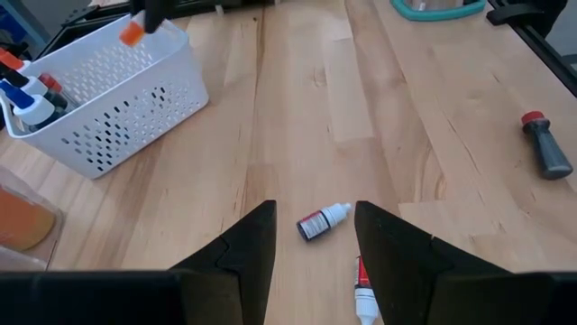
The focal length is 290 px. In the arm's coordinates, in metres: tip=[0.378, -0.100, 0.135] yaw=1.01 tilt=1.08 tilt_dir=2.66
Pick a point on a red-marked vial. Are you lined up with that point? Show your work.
Red-marked vial: pixel (362, 293)
Spot straight below the gripper: (333, 314)
Error right in the picture ≈ 0.022 m
Error up in the picture ≈ 0.008 m
Picture right, in the arm's axes = (cos(yaw), sin(yaw)) = (cos(1.01), sin(1.01)) = (0.532, 0.847)
Picture up, in the arm's axes = (-sin(yaw), cos(yaw)) = (-0.847, 0.532)
Move = error right * picture right + error up * picture up = 0.022 * (0.532, 0.847) + 0.008 * (-0.847, 0.532) = (0.005, 0.023) m
Target = tip + move = (0.378, -0.100) + (0.005, 0.023) = (0.383, -0.077) m
Length of the move = sqrt(0.005^2 + 0.023^2) = 0.024 m
Lined up (within 0.02 m)? 0.024 >= 0.02, so no
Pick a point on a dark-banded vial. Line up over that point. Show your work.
Dark-banded vial: pixel (322, 221)
Spot straight below the gripper: (333, 314)
Error right in the picture ≈ -0.002 m
Error up in the picture ≈ 0.066 m
Picture right, in the arm's axes = (cos(yaw), sin(yaw)) = (cos(1.01), sin(1.01)) = (0.532, 0.847)
Picture up, in the arm's axes = (-sin(yaw), cos(yaw)) = (-0.847, 0.532)
Move = error right * picture right + error up * picture up = -0.002 * (0.532, 0.847) + 0.066 * (-0.847, 0.532) = (-0.057, 0.033) m
Target = tip + move = (0.378, -0.100) + (-0.057, 0.033) = (0.321, -0.067) m
Length of the move = sqrt((-0.057)^2 + 0.033^2) = 0.066 m
Lined up to begin with (within 0.02 m)? 0.066 >= 0.02, so no
